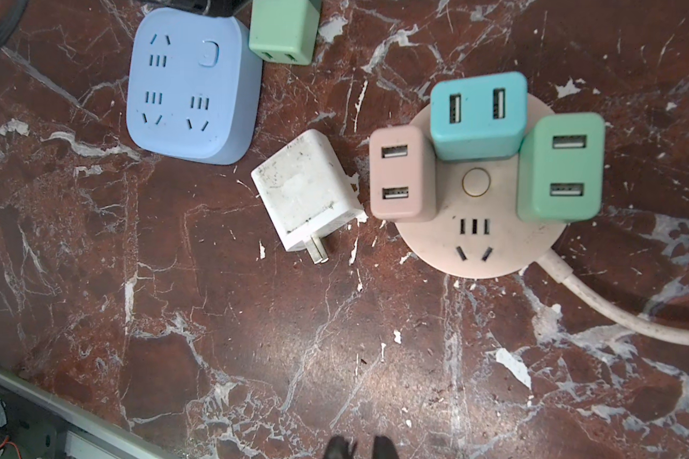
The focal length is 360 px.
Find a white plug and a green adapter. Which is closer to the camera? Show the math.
White plug: at (307, 197), depth ≈ 23.1 cm
Green adapter: at (562, 167), depth ≈ 14.9 cm
Compare the depths: 14.9 < 23.1
Closer to the camera: green adapter
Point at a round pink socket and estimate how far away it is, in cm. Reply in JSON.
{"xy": [477, 250], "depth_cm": 20.4}
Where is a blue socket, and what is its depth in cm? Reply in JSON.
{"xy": [193, 89], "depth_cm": 25.6}
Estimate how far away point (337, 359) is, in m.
0.262
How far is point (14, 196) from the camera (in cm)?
36.6
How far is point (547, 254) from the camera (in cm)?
20.2
